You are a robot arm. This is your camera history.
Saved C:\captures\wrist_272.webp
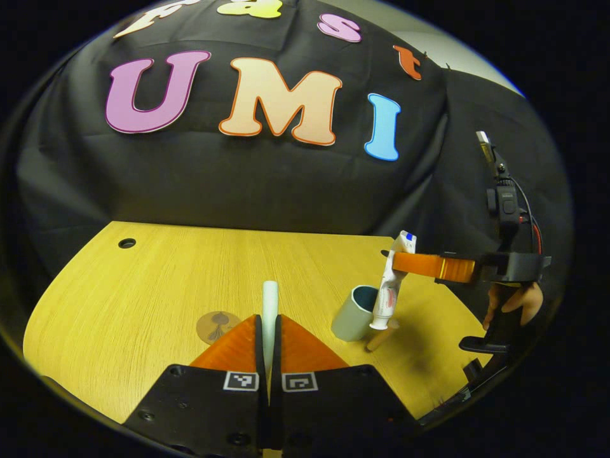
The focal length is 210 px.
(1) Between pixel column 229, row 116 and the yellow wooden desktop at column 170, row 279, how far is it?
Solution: 47.1cm.
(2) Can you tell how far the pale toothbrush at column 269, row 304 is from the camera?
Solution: 13.6cm.
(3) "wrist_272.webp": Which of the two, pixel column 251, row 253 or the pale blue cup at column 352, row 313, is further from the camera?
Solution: Pixel column 251, row 253.
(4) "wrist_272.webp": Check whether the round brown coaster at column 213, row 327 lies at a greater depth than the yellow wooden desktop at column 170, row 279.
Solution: No.
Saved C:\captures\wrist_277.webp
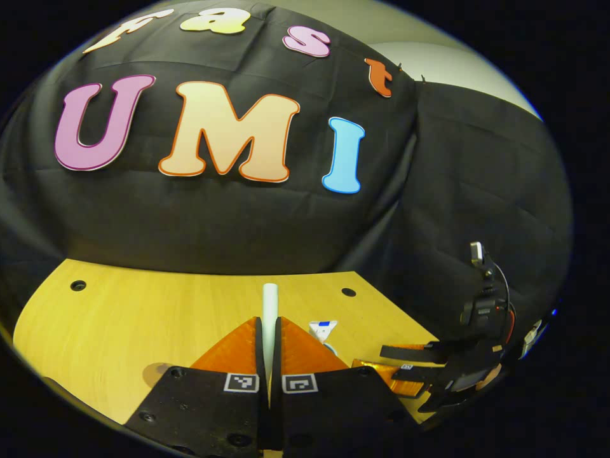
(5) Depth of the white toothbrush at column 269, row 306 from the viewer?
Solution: 13.5cm.
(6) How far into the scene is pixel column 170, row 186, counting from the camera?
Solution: 40.9cm.
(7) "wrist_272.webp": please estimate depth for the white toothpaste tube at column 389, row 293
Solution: 24.9cm.
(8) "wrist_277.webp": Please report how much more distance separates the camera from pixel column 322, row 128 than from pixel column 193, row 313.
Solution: 18.0cm.
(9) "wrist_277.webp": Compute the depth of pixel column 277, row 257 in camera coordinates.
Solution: 67.5cm.
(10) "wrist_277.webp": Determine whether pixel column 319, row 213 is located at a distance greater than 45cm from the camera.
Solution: Yes.
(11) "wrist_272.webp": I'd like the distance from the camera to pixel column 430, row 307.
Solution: 47.6cm.
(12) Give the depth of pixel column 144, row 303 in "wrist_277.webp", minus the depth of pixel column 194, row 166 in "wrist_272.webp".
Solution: -13.5cm.
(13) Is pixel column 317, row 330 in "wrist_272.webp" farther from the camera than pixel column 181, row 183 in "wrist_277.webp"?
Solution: No.
